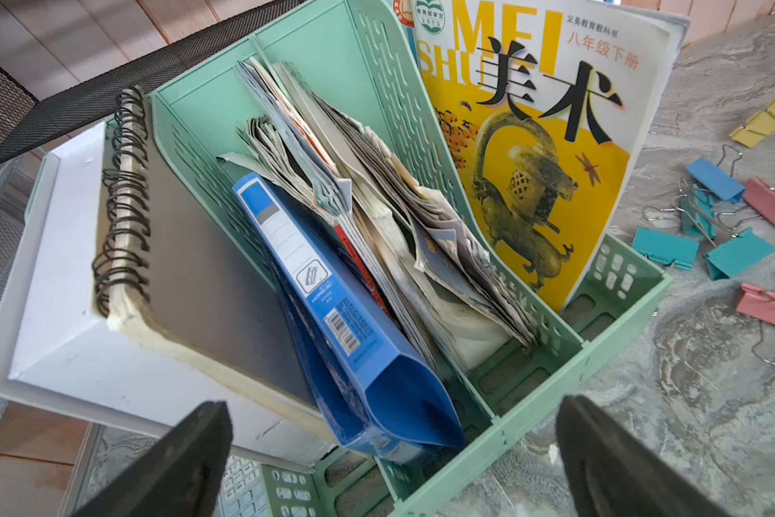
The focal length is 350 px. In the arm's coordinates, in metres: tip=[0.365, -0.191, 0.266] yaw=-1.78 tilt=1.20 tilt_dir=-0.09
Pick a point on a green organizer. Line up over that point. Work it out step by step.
Green organizer: at (341, 39)
Going straight down, the gripper lands at: (481, 492)
Gap right in the image ≈ -0.050 m
Gap up in the image ≈ 0.269 m
Image right, in the arm's axes = (cos(yaw), sin(yaw)) = (cos(-1.78), sin(-1.78)) = (-0.208, -0.978)
Image up, in the arm's axes = (-sin(yaw), cos(yaw)) = (0.978, -0.208)
Move = gap right × image right + gap up × image up = -0.050 × (-0.208, -0.978) + 0.269 × (0.978, -0.208) = (0.273, -0.007) m
New position = tip + move = (0.365, -0.191) + (0.273, -0.007) = (0.638, -0.198) m
Distance to move = √(0.273² + (-0.007)²) = 0.273 m
Lined up already (within 0.02 m)? 0.273 ≥ 0.02, so no
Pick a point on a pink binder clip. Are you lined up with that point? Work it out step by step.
Pink binder clip: at (766, 200)
Going straight down, the gripper lands at: (481, 492)
Gap right in the image ≈ 0.306 m
Gap up in the image ≈ 0.205 m
Image right, in the arm's axes = (cos(yaw), sin(yaw)) = (cos(-1.78), sin(-1.78)) = (-0.208, -0.978)
Image up, in the arm's axes = (-sin(yaw), cos(yaw)) = (0.978, -0.208)
Move = gap right × image right + gap up × image up = 0.306 × (-0.208, -0.978) + 0.205 × (0.978, -0.208) = (0.137, -0.342) m
New position = tip + move = (0.365, -0.191) + (0.137, -0.342) = (0.502, -0.533) m
Distance to move = √(0.137² + (-0.342)²) = 0.368 m
Lined up (within 0.02 m)? 0.368 ≥ 0.02, so no
